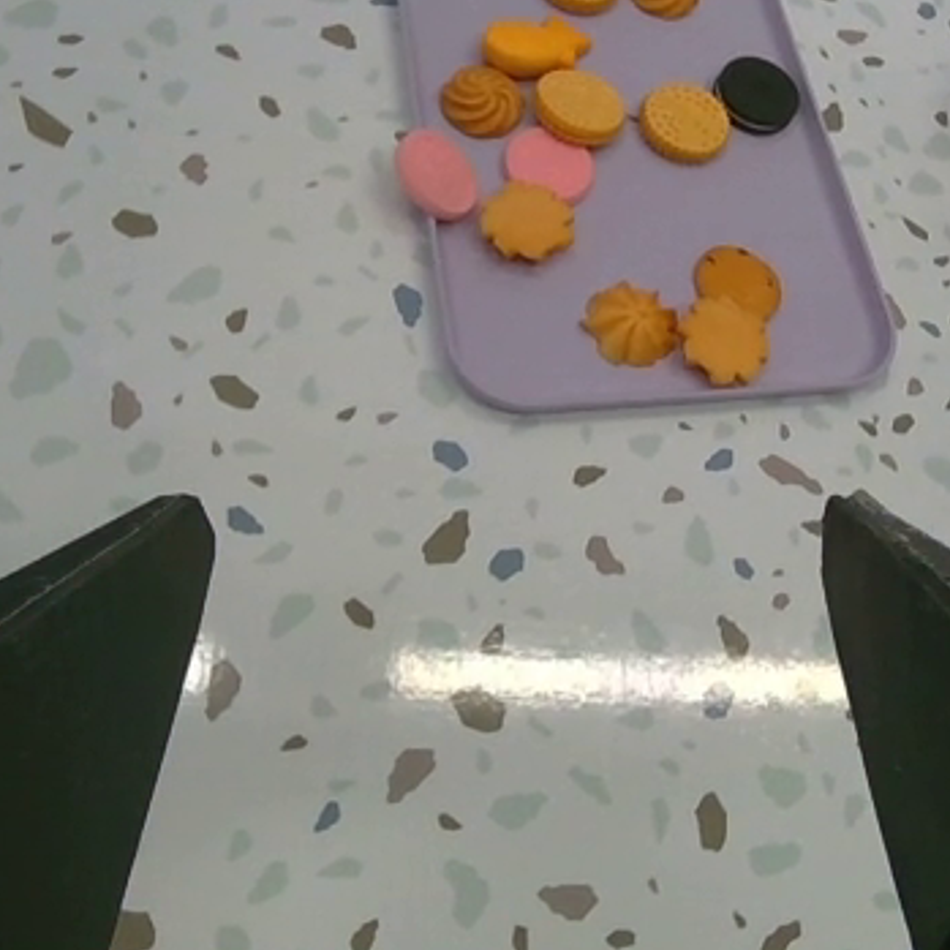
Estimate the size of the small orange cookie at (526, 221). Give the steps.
Actual size ~ 4.3 cm
Edges: (480, 221), (572, 221)
Apparent size = 572 - 480 = 92 px
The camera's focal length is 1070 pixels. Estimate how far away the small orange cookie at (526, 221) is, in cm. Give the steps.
Depth = focal length * actual size / apparent size = 1070 * 4.3 / 92 = 50.0 cm
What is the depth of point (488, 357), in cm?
46.9
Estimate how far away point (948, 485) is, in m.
0.497
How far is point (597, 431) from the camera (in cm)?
46.6
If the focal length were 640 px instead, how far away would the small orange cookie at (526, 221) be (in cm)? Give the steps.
Depth = focal length * actual size / apparent size = 640 * 4.3 / 92 = 29.9 cm
